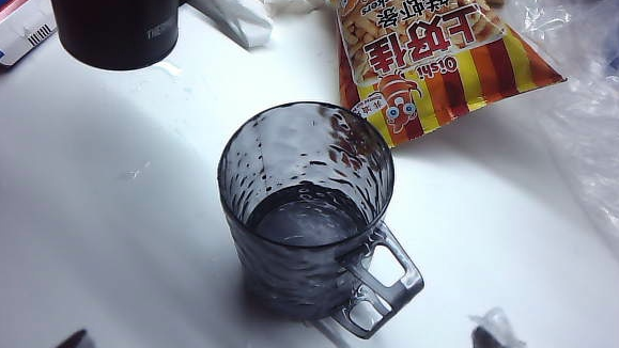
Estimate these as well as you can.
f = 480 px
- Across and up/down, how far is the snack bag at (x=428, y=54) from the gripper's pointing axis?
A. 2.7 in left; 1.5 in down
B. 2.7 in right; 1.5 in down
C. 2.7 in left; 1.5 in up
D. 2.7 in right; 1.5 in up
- B
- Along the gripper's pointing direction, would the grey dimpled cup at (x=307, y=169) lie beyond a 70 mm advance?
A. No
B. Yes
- B
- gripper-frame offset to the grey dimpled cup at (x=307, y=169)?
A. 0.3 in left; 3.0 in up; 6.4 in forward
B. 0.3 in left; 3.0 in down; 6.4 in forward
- B
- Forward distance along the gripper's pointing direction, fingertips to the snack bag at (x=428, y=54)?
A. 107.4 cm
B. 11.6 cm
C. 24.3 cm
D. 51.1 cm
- C
